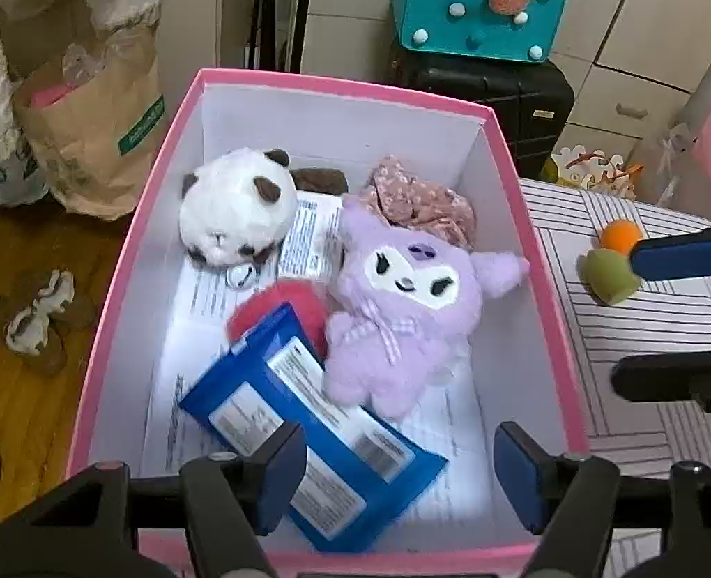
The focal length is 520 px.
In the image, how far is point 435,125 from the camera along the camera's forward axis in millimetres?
338

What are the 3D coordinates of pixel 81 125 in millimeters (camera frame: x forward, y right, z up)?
(807, -493, 295)

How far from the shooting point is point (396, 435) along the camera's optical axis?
256 mm

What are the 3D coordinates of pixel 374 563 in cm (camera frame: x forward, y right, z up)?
(16.1, 0.5, -9.4)

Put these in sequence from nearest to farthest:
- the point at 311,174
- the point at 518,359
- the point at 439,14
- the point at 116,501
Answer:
the point at 116,501
the point at 518,359
the point at 311,174
the point at 439,14

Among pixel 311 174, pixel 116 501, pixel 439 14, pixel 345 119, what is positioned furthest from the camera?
pixel 439 14

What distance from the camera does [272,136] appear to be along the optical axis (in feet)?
1.141

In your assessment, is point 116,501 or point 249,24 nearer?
point 116,501

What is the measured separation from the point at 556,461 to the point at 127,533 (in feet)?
0.284

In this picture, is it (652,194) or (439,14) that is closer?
(439,14)

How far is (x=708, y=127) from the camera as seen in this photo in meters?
0.943

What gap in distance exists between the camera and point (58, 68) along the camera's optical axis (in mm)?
830

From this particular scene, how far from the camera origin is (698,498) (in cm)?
7.2

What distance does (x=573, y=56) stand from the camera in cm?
102.3

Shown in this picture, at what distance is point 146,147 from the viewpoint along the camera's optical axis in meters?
0.968

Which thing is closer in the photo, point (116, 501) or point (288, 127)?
point (116, 501)

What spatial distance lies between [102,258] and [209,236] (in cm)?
93.3

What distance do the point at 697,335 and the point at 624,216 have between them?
14.2 centimetres

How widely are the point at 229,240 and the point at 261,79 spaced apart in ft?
0.357

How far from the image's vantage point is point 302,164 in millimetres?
366

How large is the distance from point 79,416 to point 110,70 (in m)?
0.865

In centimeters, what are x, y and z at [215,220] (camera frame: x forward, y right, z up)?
(29.3, -8.1, 4.0)

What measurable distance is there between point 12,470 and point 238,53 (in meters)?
1.059
